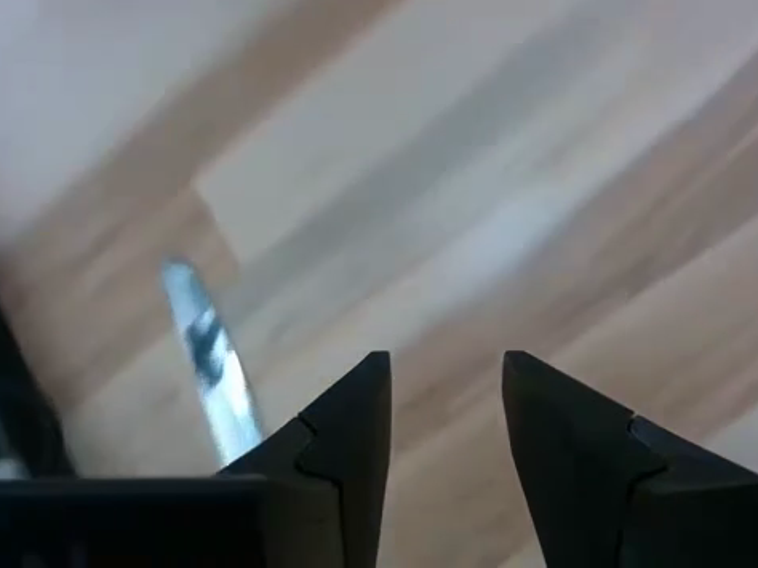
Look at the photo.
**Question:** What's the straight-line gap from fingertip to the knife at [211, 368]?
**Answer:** 0.120m

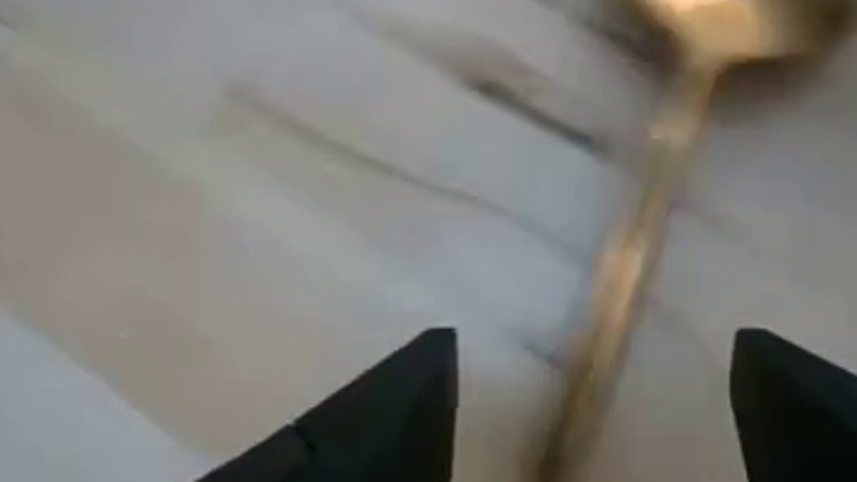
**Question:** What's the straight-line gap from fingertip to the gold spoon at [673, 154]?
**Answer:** 0.044m

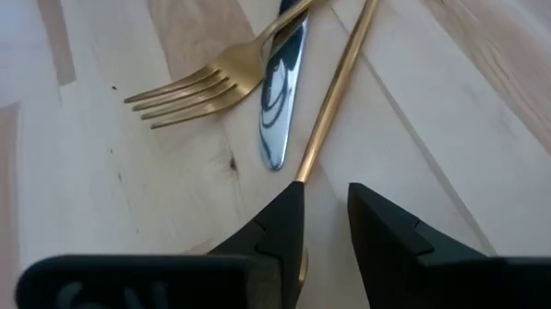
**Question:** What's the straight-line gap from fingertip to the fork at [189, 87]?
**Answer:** 0.069m

